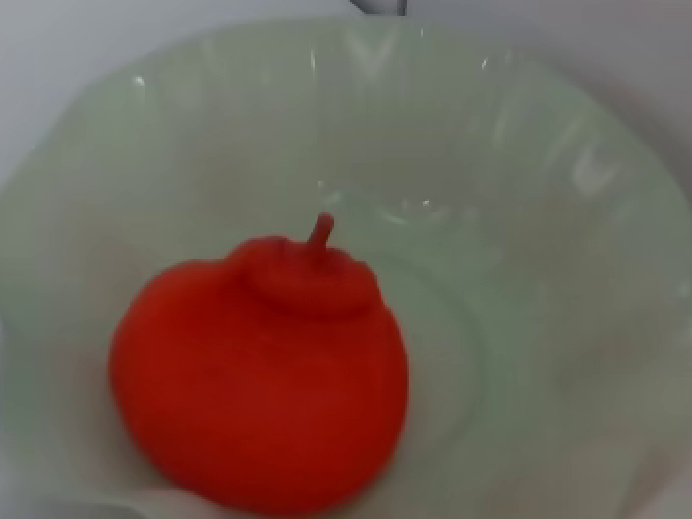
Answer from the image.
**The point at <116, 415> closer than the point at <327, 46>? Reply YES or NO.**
YES

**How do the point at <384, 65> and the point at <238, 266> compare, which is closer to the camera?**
The point at <238, 266>

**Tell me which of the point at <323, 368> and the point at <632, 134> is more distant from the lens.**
The point at <632, 134>

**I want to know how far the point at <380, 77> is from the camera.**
~41.8 centimetres

